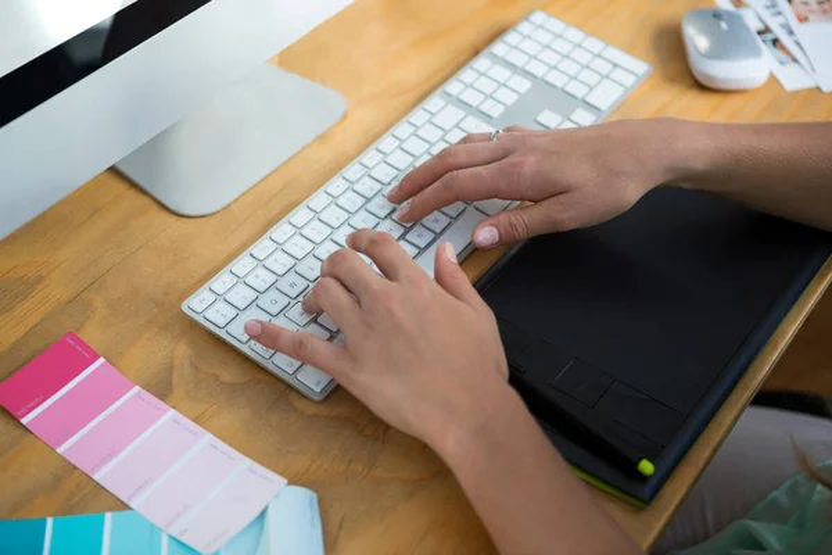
point-to-point distance pixel 684,318–the white keyboard at 357,194 = 0.25m.
spatial distance pixel 681,348 to pixel 635,258 = 0.08m.
farther from lens, pixel 681,348 or the white computer mouse = The white computer mouse.
the white keyboard camera depth = 0.93m.
pixel 684,318/pixel 477,81 farther from lens = Pixel 477,81.
dist the white computer mouse at 723,50 to the monitor stand at 232,142 = 0.40m.
distance from camera to the monitor stand = 0.98m.
